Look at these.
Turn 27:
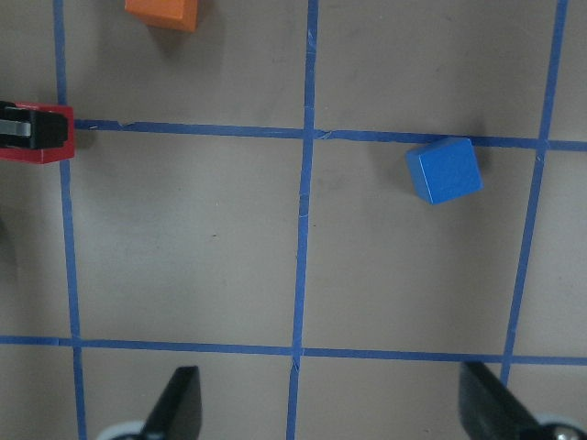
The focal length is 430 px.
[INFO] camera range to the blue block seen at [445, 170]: 39 cm.
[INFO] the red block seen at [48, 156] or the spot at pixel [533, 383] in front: The red block seen at [48, 156].
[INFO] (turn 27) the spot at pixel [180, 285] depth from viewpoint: 46 cm.
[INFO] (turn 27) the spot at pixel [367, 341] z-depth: 47 cm.
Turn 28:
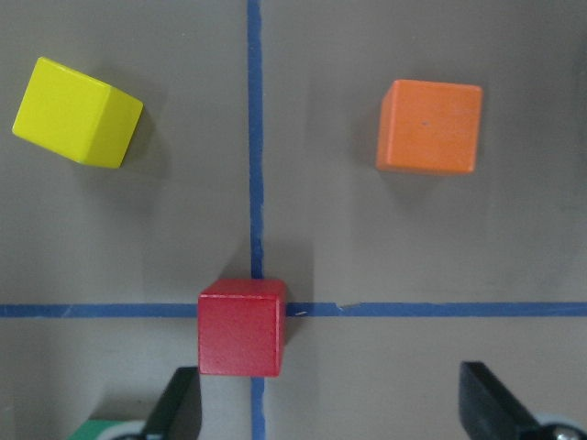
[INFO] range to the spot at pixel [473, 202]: 29 cm.
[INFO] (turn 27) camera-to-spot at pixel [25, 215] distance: 44 cm.
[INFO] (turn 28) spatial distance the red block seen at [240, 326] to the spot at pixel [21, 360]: 18 cm.
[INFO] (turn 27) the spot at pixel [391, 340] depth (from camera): 47 cm.
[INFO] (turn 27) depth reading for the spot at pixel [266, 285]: 46 cm.
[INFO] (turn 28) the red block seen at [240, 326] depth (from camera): 25 cm.
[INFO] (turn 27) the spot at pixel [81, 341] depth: 47 cm.
